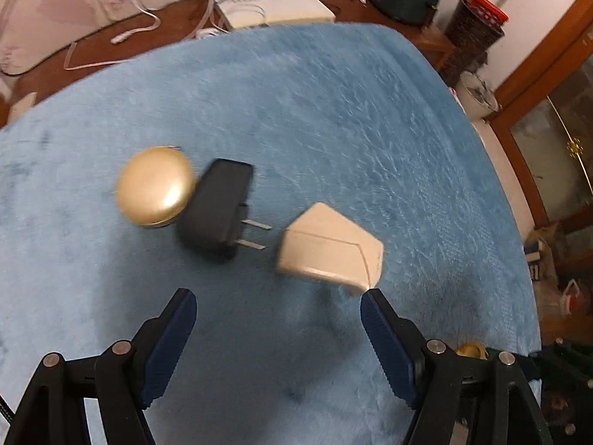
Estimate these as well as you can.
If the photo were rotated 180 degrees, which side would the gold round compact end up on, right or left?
right

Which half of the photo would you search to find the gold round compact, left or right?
left

